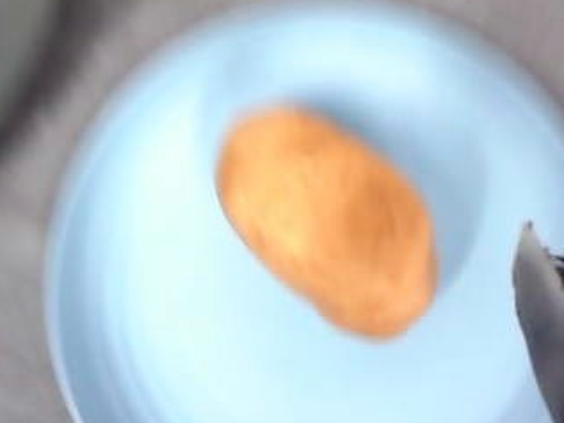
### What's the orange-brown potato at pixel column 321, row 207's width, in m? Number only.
0.052

